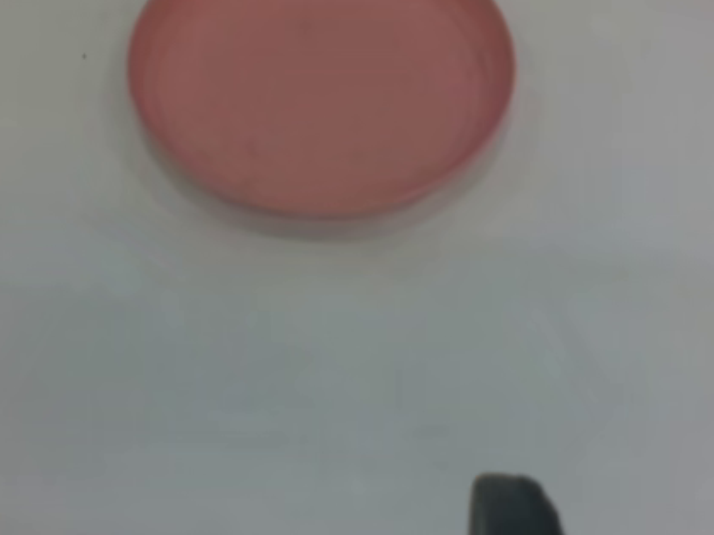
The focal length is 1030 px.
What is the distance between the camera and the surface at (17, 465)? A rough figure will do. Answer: approx. 44 cm
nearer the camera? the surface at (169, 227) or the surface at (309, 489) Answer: the surface at (309, 489)
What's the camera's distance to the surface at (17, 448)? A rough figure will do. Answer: approx. 45 cm
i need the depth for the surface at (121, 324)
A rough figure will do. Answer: approx. 48 cm
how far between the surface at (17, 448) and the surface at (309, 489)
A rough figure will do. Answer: approx. 13 cm
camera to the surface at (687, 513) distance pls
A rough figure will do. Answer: approx. 45 cm
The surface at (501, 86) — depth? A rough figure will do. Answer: approx. 55 cm
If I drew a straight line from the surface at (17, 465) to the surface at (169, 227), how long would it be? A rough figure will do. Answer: approx. 14 cm
